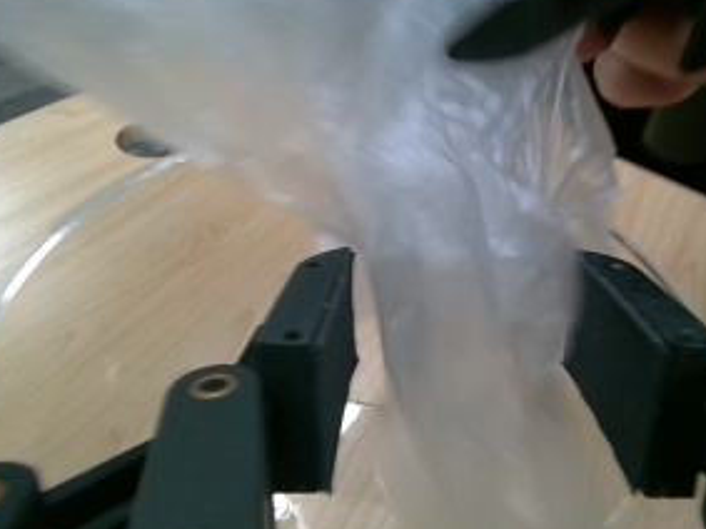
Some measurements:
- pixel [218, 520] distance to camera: 4.9cm
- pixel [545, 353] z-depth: 11.9cm
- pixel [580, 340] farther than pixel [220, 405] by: 3.3cm
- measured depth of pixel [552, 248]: 11.3cm
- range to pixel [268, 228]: 36.7cm
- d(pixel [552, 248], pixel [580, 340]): 2.3cm
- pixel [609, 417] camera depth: 8.4cm
